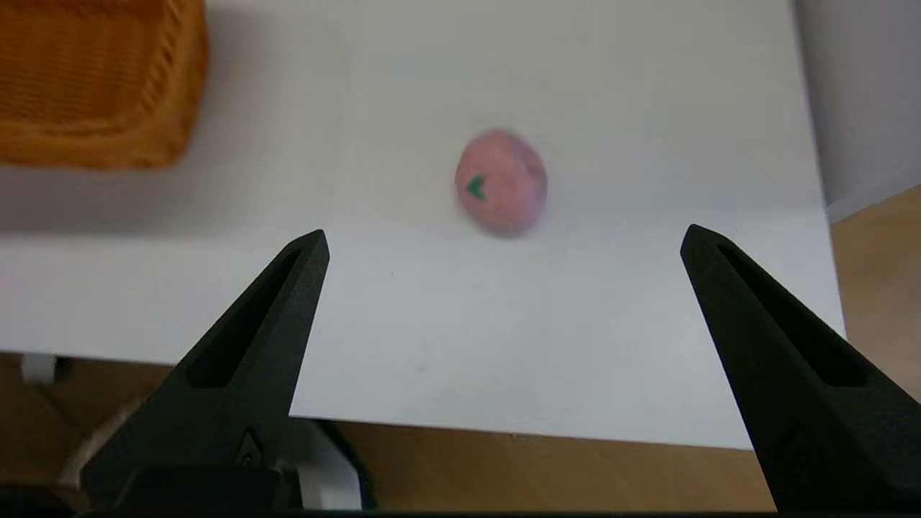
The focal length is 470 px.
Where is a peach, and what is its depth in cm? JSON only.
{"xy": [501, 180], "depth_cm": 33.3}
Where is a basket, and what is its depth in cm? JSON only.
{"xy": [101, 79], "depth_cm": 38.6}
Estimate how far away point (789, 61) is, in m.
0.439
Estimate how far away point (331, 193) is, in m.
0.368
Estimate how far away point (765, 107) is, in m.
0.421
